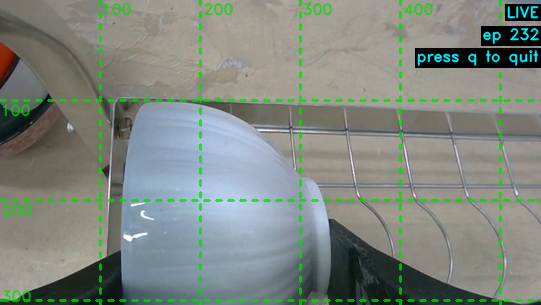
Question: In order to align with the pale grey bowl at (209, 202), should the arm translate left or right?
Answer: left

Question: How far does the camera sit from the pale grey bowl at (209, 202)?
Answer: approximately 10.2 cm

